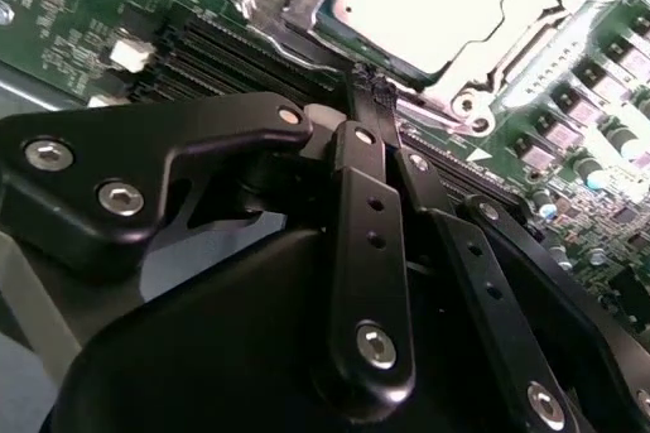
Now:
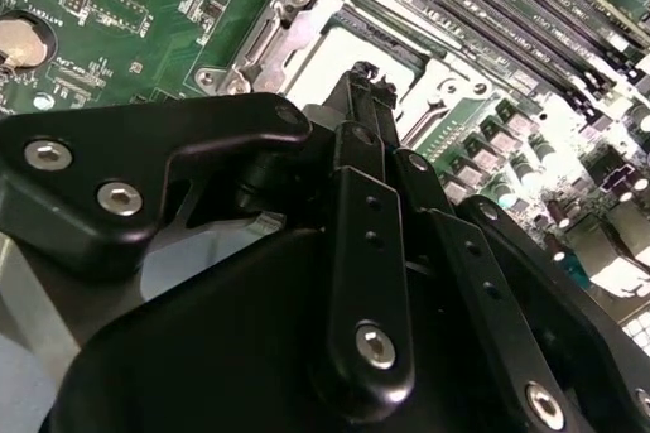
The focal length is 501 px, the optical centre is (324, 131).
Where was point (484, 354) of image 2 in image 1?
on the gripper
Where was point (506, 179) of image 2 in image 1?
[628, 122]
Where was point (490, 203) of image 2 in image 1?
on the gripper
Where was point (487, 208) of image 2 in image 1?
on the gripper
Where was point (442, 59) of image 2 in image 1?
out of view
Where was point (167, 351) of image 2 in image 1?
on the gripper
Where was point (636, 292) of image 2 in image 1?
out of view
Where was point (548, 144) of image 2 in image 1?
out of view
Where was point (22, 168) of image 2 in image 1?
on the gripper
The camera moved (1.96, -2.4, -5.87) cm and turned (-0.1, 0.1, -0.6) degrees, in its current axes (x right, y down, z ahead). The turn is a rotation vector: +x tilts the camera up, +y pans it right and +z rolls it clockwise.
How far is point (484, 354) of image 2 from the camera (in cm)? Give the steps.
Same point in image 1: it moves with the camera, so can't triangulate
Depth ~ 7.0 cm
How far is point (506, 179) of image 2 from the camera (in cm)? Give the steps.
Same point in image 1: (628, 122)
Lens distortion: small
With the camera's turn undone = (628, 122) rotated by (0.1, -0.1, 0.6) degrees = (627, 124)
Disparity in x = 627 - 506 = 121 px
Pixels from centre = 627 - 324 = 303 px
Depth = (focal length * move right - pixels from centre * move ahead) / disparity = (501 * 1.96 - 303 * (-5.87)) / 121 = (981.96 - (-1778.61)) / 121 = 2760.57 / 121 = 22.8 cm
